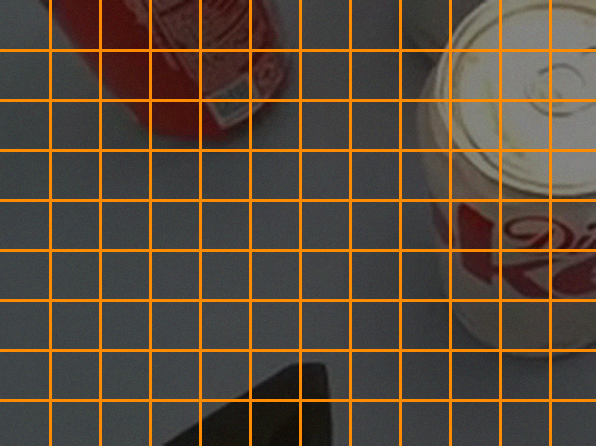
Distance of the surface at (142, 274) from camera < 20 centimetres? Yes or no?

No.

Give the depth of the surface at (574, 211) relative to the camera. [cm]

Its depth is about 19.7 centimetres.

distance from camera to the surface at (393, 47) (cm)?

The camera is 35.8 centimetres from the surface at (393, 47).

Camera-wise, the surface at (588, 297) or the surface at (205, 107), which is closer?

Pretty sure it's the surface at (588, 297).

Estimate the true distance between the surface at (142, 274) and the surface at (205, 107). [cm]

That's roughly 6.1 centimetres.

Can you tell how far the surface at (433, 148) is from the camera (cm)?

Somewhere near 21.3 centimetres.

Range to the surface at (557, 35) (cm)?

It's roughly 20.7 centimetres from the lens.

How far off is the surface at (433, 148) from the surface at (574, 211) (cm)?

Somewhere around 3.6 centimetres.

